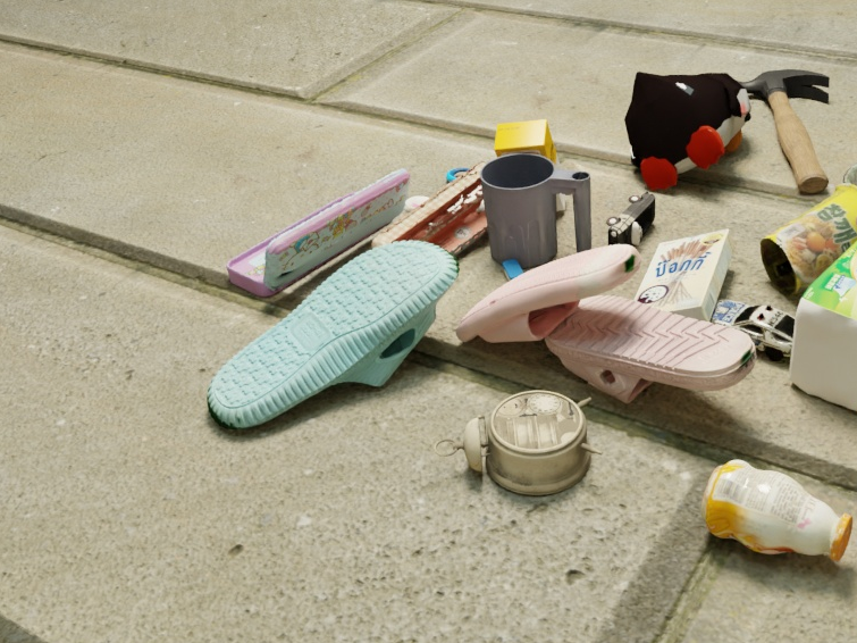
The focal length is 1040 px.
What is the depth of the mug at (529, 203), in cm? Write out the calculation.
Edges: (531, 153), (531, 268)
Physical span: about 12.8 cm
Span in the image = 268 - 153 = 115 px
Distance = focal length * physical span / span in the image = 1040 * 12.8 / 115 = 115.8 cm
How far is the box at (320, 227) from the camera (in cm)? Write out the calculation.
Edges: (230, 281), (410, 176)
Physical span: about 24.0 cm
Span in the image = sqrt((410 - 230)^2 + (281 - 176)^2) = 208 px
Distance = focal length * physical span / span in the image = 1040 * 24.0 / 208 = 120.0 cm
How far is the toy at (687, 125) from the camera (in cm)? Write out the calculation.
Edges: (624, 119), (748, 118)
Physical span: about 15.7 cm
Span in the image = sqrt((748 - 624)^2 + (119 - 118)^2) = 124 px
Distance = focal length * physical span / span in the image = 1040 * 15.7 / 124 = 131.7 cm
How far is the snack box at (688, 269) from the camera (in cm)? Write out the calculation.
Edges: (725, 229), (695, 319)
Physical span: about 9.8 cm
Span in the image = sqrt((725 - 695)^2 + (319 - 229)^2) = 95 px
Distance = focal length * physical span / span in the image = 1040 * 9.8 / 95 = 107.3 cm
